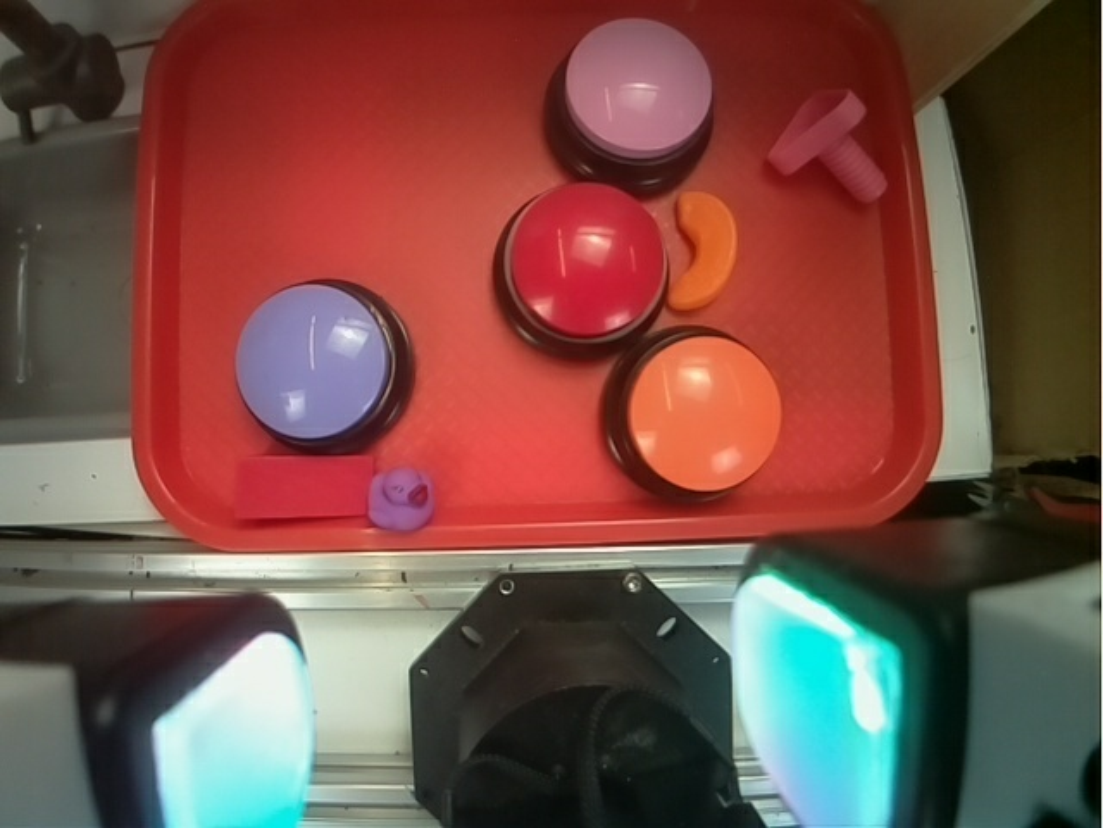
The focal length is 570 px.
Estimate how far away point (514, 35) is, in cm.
30.2
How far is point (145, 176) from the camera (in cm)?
27.8
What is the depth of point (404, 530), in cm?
26.9
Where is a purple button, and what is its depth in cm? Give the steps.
Pixel: (638, 76)
Edge pixels: (566, 88), (710, 88)
Size in pixels = 710 - 566 = 144 px
True size: about 7.2 cm
Depth = focal length * true size / size in pixels = 570 * 7.2 / 144 = 28.5 cm
